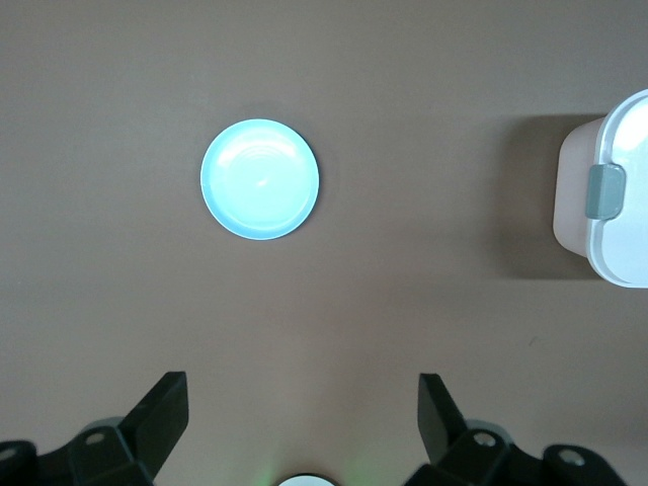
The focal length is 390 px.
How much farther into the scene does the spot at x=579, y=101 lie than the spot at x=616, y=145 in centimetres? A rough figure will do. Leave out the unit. 14
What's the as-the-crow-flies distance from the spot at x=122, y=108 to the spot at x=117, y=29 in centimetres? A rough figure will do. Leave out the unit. 12
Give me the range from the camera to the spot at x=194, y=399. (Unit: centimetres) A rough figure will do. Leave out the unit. 70
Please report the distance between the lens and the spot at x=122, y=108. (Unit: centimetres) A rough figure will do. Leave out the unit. 61
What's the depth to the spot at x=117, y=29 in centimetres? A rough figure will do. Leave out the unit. 59
